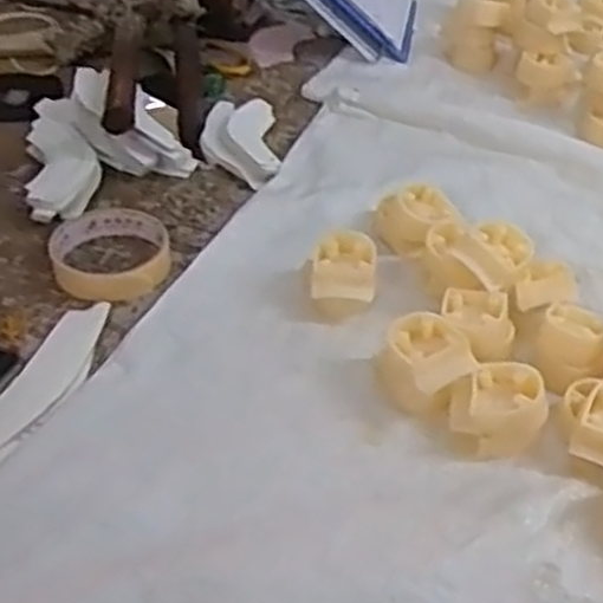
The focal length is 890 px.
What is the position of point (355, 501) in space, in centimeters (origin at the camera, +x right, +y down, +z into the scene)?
(3.4, 12.0, 53.4)

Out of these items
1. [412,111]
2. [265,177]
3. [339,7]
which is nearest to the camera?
[265,177]

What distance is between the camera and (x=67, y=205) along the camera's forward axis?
74.0 cm

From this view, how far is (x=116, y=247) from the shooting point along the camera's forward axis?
0.724m

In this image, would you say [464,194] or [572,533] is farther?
[464,194]

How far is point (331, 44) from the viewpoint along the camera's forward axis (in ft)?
3.219

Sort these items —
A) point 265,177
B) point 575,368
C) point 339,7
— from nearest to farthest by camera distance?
point 575,368 < point 265,177 < point 339,7

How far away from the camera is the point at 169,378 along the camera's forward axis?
61.8cm

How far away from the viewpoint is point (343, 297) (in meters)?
0.650

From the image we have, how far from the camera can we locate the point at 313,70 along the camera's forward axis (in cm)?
94.7

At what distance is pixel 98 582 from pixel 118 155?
402 millimetres

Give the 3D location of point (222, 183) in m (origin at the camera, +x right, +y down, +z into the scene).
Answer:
(-0.065, -0.102, 0.790)

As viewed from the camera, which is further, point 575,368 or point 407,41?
point 407,41

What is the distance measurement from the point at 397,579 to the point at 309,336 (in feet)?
0.694

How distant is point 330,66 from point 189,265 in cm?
35.7

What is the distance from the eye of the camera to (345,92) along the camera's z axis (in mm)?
877

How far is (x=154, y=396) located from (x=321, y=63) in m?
0.488

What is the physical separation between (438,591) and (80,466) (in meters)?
0.227

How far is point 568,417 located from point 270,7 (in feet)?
2.156

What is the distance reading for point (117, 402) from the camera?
0.600 metres

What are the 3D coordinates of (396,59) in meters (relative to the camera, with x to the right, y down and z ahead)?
(0.107, -0.265, 0.974)

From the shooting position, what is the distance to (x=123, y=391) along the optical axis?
0.606 meters

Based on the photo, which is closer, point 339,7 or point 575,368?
point 575,368
